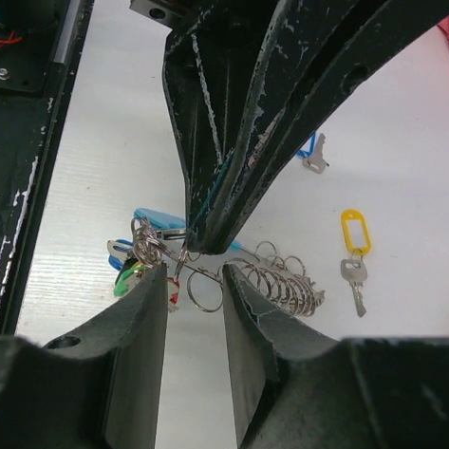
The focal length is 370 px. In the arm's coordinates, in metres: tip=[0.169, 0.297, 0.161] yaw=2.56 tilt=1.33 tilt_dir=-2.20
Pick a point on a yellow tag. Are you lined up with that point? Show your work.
Yellow tag: pixel (357, 239)
Spot straight below the gripper: (195, 270)
Gap right in the image ≈ 0.185 m
Gap up in the image ≈ 0.092 m
Image right, in the arm's axes = (cos(yaw), sin(yaw)) = (cos(2.56), sin(2.56)) = (-0.836, 0.549)
Image up, in the arm's axes = (-sin(yaw), cos(yaw)) = (-0.549, -0.836)
Move = gap right · image right + gap up · image up = 0.185 · (-0.836, 0.549) + 0.092 · (-0.549, -0.836) = (-0.205, 0.025) m
Target = tip + move = (0.169, 0.297) + (-0.205, 0.025) = (-0.036, 0.322) m
Distance to move = √((-0.205)² + 0.025²) = 0.207 m
Lined up (within 0.02 m)? 0.207 ≥ 0.02, so no
